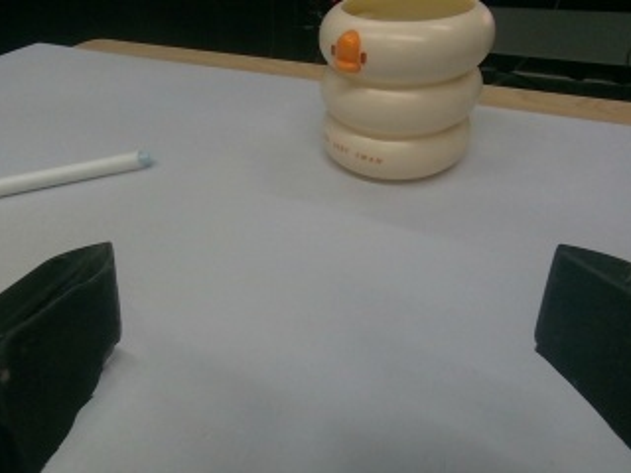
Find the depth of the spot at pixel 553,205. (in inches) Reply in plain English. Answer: The z-distance from the camera to the spot at pixel 553,205 is 10.6 inches.
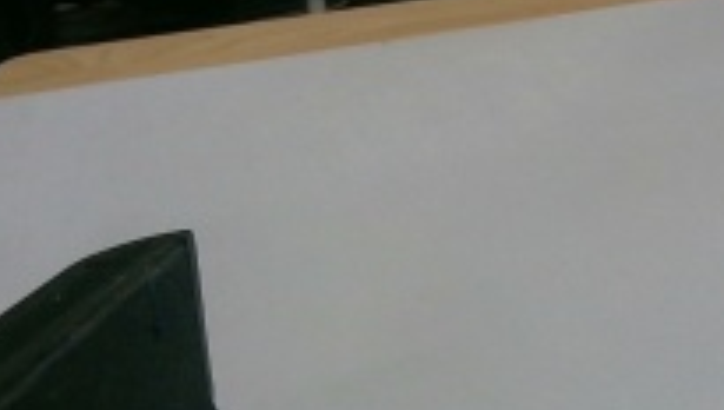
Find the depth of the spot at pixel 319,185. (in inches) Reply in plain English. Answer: The z-distance from the camera to the spot at pixel 319,185 is 12.2 inches.
